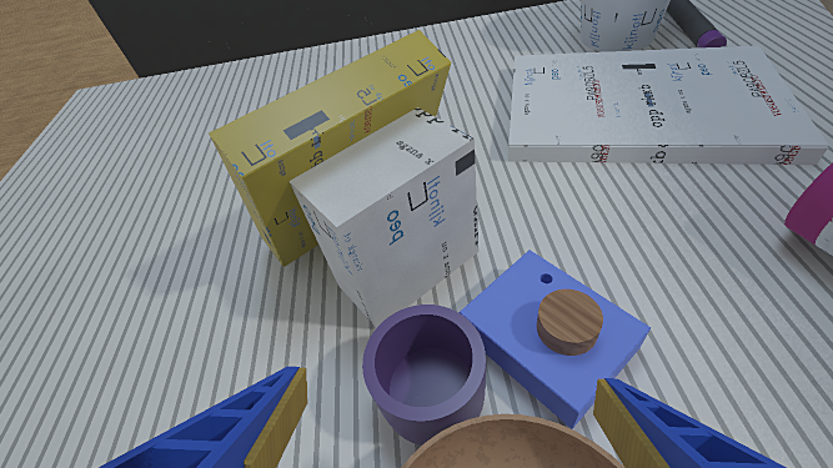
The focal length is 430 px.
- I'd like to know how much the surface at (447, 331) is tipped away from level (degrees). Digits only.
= 90
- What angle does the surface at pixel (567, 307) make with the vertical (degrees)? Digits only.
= 90
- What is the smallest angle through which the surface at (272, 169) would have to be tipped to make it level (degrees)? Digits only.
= 67
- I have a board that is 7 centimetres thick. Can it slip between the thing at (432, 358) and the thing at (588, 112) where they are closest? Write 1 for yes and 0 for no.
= 1
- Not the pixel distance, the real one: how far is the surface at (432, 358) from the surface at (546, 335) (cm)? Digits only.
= 5
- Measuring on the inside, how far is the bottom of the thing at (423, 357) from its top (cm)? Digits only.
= 3
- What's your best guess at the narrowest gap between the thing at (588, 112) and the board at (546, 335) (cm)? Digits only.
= 9
